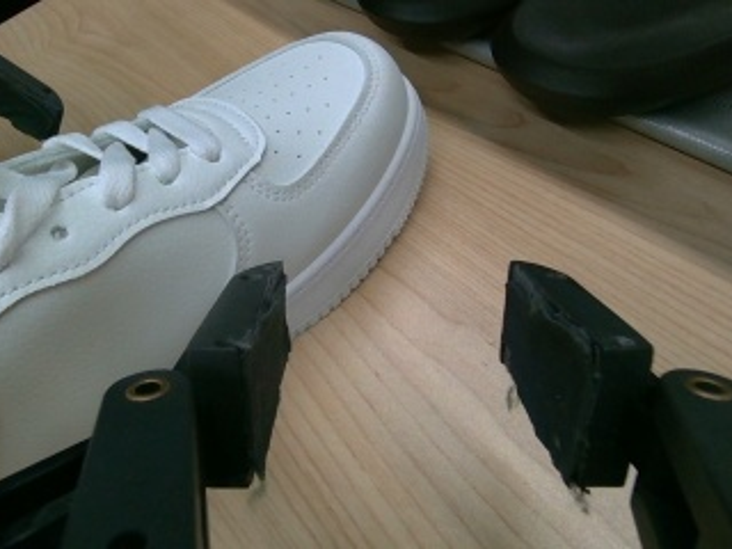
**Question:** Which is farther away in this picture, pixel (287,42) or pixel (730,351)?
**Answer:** pixel (287,42)

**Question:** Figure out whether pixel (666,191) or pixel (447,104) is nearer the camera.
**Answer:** pixel (666,191)

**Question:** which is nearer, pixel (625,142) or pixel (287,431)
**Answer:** pixel (287,431)

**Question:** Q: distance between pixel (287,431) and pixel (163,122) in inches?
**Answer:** 4.3 inches

